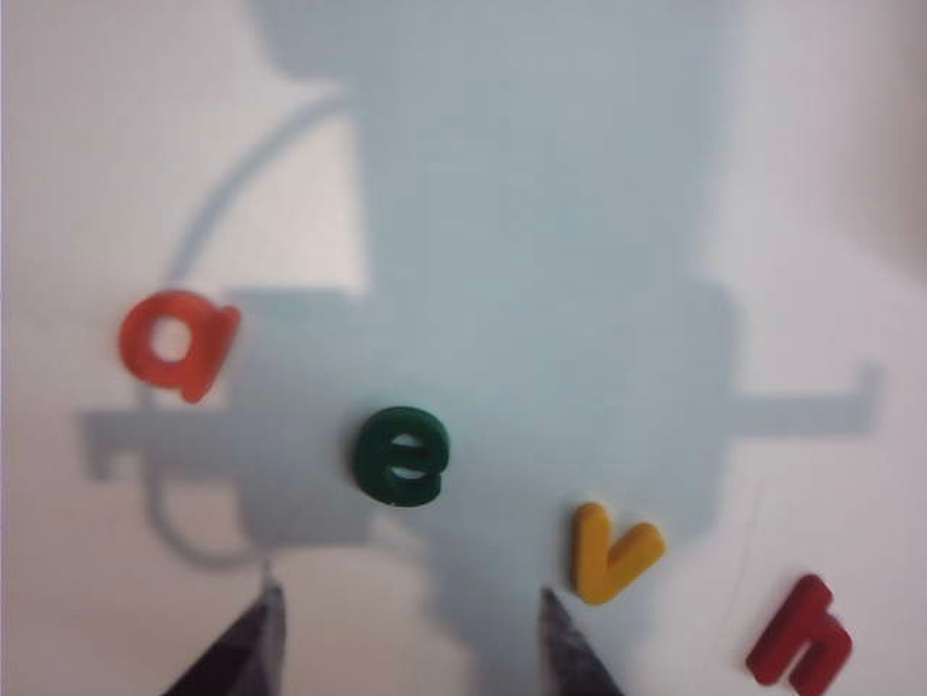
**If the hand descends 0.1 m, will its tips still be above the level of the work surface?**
no

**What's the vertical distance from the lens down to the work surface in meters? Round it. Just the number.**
0.14

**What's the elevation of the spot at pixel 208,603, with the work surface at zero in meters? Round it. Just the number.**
0.00

